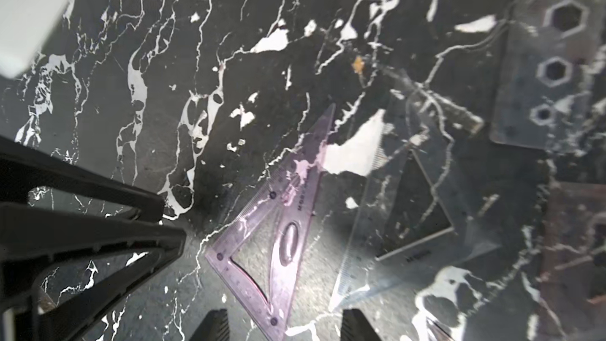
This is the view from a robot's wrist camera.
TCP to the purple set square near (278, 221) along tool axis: 2.7 inches
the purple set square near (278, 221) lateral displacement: Left by 0.2 inches
